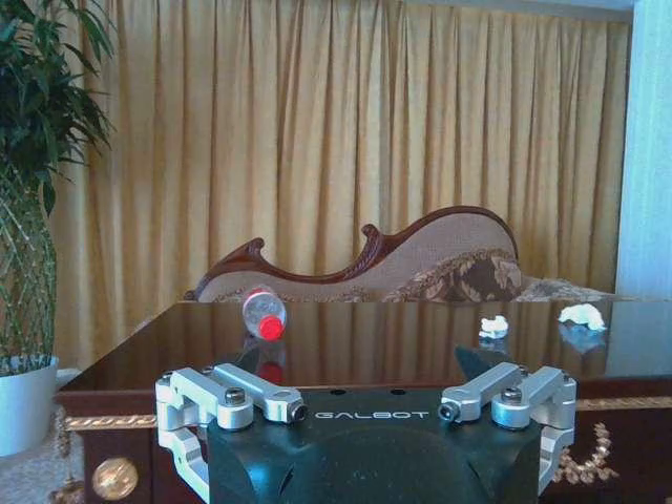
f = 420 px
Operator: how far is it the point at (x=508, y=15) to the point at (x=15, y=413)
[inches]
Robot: 135.0 in
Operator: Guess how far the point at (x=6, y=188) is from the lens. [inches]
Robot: 66.1 in
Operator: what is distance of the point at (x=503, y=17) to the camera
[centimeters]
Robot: 265.3 cm
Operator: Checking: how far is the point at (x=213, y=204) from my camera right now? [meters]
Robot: 2.480 m
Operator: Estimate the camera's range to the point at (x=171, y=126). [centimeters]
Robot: 240.1 cm
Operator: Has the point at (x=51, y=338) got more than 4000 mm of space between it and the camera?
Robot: No
